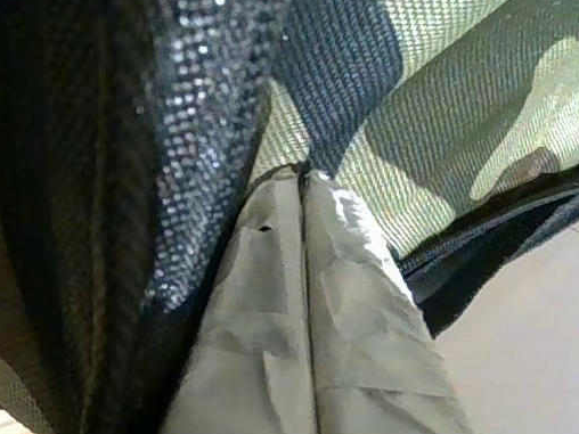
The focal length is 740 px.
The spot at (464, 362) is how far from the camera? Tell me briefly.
Its depth is about 862mm.
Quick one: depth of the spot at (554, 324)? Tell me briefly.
795mm, roughly.
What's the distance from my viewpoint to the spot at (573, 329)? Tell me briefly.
784mm, roughly.
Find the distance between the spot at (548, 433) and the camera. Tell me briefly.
The depth is 810mm.
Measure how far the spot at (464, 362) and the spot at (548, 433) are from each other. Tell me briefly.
114mm
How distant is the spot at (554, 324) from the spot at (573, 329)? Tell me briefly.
Roughly 20mm.
